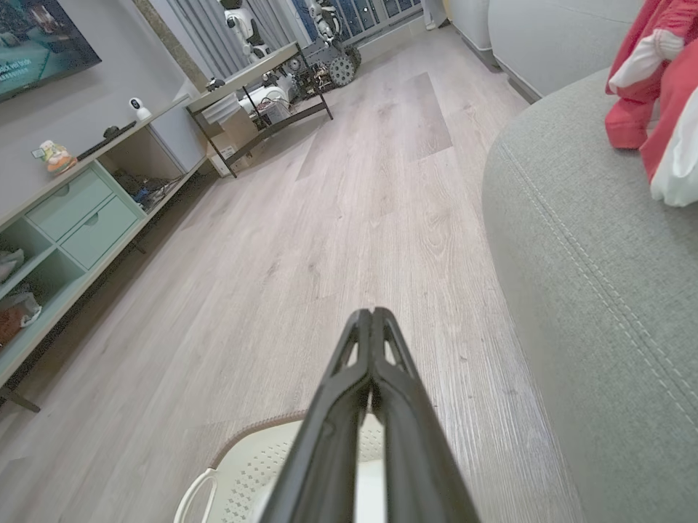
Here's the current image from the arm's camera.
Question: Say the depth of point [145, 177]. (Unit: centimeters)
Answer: 223.2 cm

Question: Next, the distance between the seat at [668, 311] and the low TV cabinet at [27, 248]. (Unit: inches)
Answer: 75.0 in

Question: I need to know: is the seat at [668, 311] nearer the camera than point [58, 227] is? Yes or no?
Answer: yes

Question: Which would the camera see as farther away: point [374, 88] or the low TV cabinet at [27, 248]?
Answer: point [374, 88]

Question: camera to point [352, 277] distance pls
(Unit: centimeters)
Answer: 94.7 cm

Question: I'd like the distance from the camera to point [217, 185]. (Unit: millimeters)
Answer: 2362 mm

